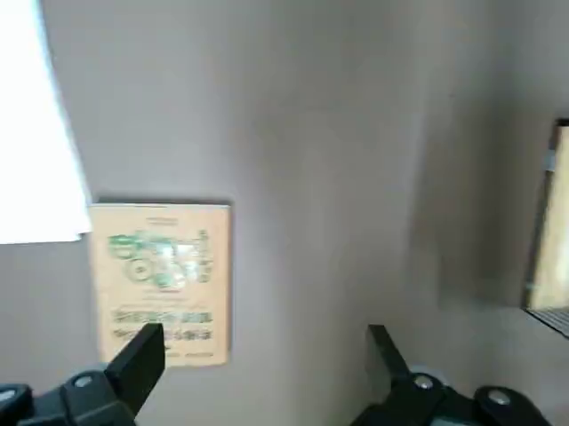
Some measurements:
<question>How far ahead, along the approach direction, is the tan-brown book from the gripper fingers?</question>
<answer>Around 11.5in forward.</answer>
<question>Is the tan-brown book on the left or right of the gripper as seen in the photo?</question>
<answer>The answer is left.</answer>
